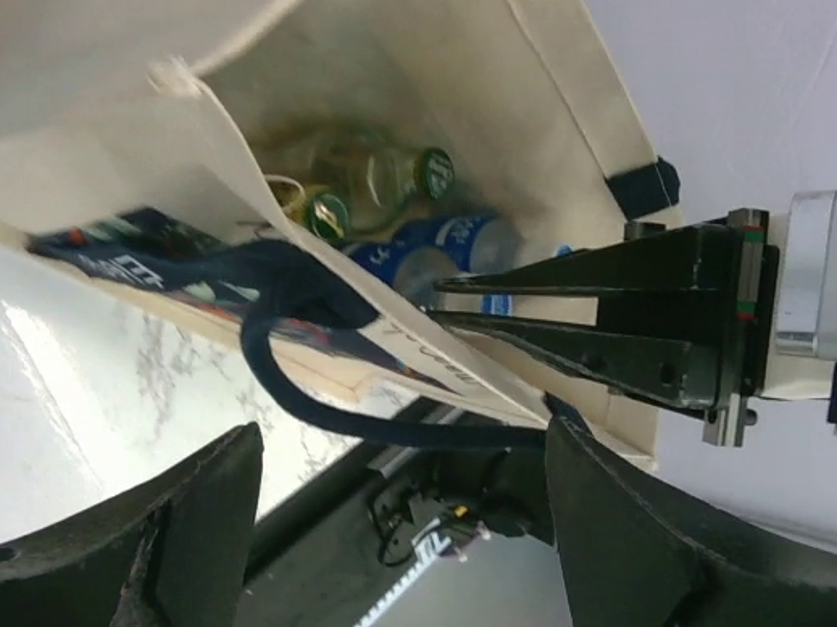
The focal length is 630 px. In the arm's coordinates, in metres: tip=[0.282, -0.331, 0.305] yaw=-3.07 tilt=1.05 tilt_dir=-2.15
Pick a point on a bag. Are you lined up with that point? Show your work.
Bag: at (124, 92)
Where the gripper would land if lowered straight down: (26, 352)
Offset right in the picture ≈ -0.038 m, ignoring height (the point only appears right of the landing spot because of the viewpoint)
Offset up in the picture ≈ 0.082 m
Picture right, in the arm's axes = (cos(yaw), sin(yaw)) = (cos(-3.07), sin(-3.07)) = (-0.997, -0.072)
Picture up, in the arm's axes = (-sin(yaw), cos(yaw)) = (0.072, -0.997)
Move = offset right · picture right + offset up · picture up = -0.038 · (-0.997, -0.072) + 0.082 · (0.072, -0.997) = (0.044, -0.079) m
Target = tip + move = (0.282, -0.331) + (0.044, -0.079) = (0.326, -0.410) m
Length of the move = √(0.044² + (-0.079)²) = 0.090 m
Lined up (within 0.02 m)? 0.090 ≥ 0.02, so no
